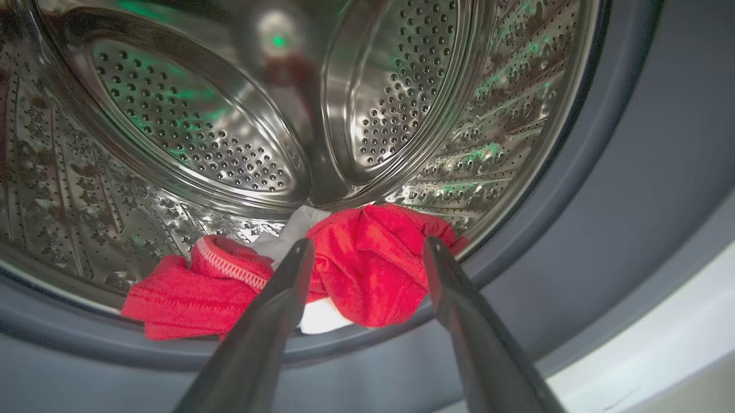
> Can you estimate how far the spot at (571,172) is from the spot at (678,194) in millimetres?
37 mm
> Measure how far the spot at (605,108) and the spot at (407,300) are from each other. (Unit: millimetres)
117 mm
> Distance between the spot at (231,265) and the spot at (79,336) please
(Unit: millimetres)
89 mm
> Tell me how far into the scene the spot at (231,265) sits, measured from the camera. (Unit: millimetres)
162 mm
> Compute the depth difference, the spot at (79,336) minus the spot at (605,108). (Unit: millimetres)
48 mm
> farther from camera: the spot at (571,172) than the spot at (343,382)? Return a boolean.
false
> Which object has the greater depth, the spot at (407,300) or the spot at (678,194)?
the spot at (407,300)
